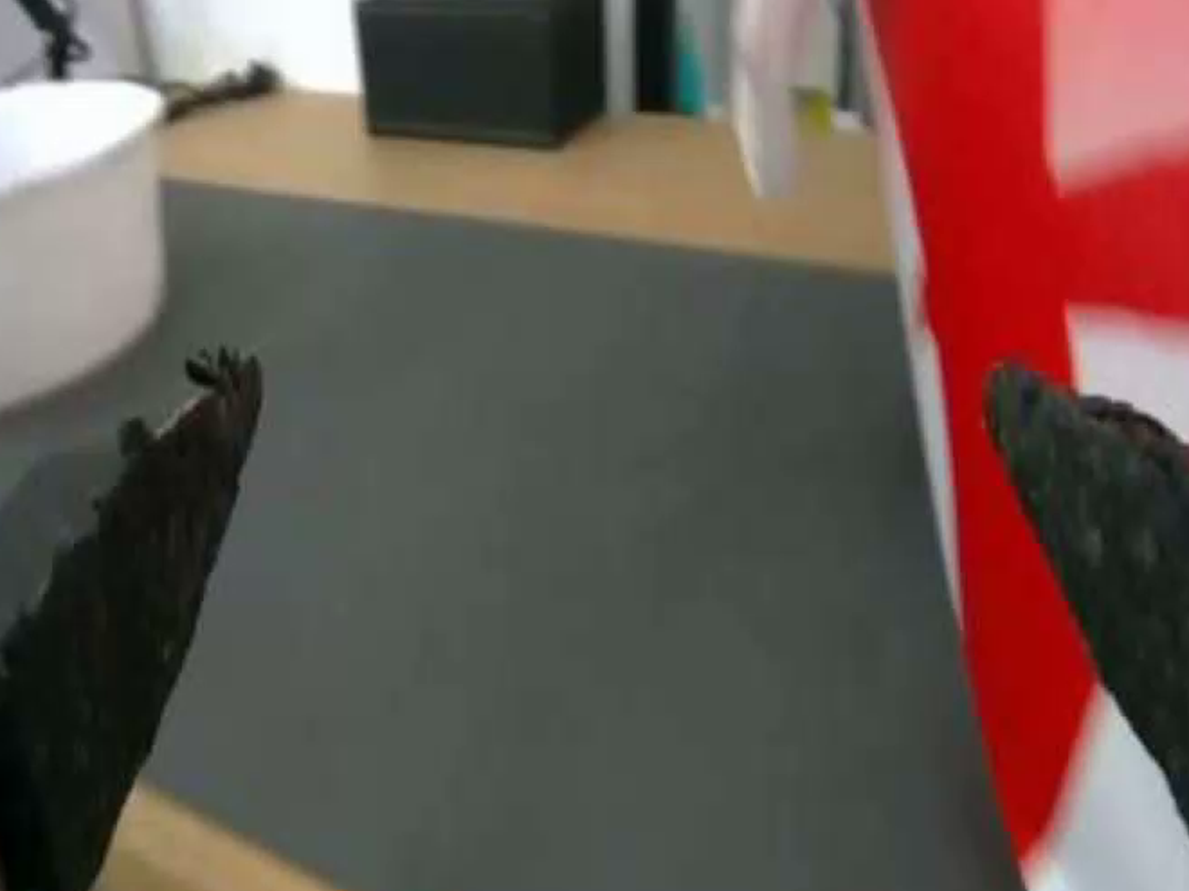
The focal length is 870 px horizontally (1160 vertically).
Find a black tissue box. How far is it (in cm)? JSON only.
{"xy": [480, 67], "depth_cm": 76.0}
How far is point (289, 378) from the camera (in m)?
0.472
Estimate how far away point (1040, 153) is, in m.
0.167
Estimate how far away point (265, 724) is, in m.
0.295
